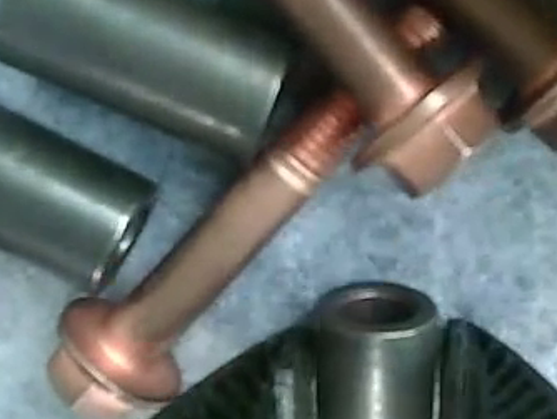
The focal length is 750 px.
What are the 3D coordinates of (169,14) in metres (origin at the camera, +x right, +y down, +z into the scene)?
(-0.013, -0.024, 0.094)

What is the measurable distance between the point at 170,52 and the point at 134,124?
2.0cm

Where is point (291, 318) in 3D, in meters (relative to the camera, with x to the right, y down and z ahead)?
(0.002, 0.017, 0.119)

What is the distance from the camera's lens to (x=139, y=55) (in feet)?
0.307

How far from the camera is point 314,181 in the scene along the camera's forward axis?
4.06 inches

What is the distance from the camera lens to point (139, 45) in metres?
0.093

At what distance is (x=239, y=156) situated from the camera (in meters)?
0.098

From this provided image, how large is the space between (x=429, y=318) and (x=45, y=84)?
0.063 m

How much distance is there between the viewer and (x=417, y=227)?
4.39 inches

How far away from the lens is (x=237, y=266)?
0.108 metres

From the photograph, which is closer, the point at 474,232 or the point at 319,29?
the point at 319,29

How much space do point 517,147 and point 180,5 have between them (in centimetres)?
5.0

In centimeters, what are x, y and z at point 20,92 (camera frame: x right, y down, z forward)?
(-3.6, -1.6, 11.1)

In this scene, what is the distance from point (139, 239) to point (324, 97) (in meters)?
0.037

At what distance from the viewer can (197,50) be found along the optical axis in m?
0.093

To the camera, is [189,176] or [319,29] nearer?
[319,29]

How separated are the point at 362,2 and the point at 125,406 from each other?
0.067 m

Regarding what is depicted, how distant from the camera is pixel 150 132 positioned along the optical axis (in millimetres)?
111

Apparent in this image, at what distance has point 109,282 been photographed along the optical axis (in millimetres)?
111
